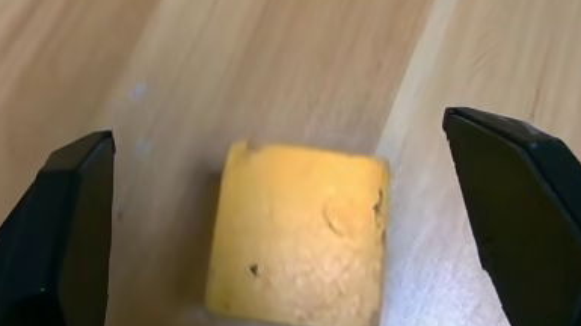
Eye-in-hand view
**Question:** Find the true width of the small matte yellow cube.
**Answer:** about 40 mm

